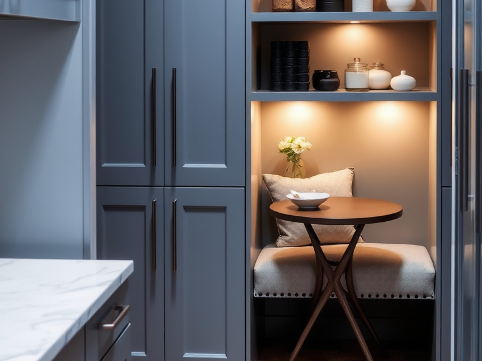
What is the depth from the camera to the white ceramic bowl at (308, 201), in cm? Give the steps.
Edges: (286, 197), (329, 197)
Real span across the line of sight ~ 18.5 cm
Span in the image = 329 - 286 = 43 px
Focal length ~ 770 px
Depth = focal length * real span / span in the image = 770 * 18.5 / 43 = 331.3 cm
